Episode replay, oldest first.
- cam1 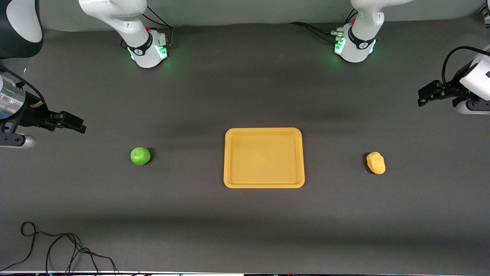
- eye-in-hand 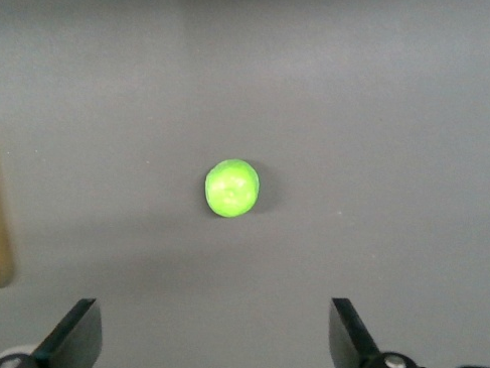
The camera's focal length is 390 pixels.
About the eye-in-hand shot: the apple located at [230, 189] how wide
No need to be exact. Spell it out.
seven centimetres

